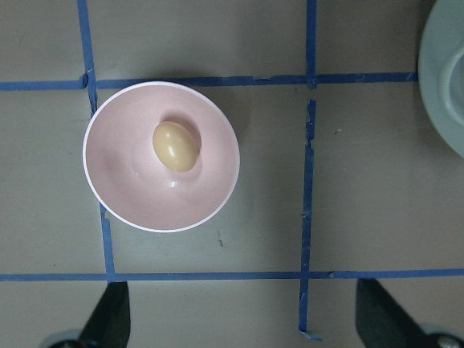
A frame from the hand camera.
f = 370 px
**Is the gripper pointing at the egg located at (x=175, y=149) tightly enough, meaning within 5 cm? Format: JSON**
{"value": false}

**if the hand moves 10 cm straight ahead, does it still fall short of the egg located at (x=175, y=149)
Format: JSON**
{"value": true}

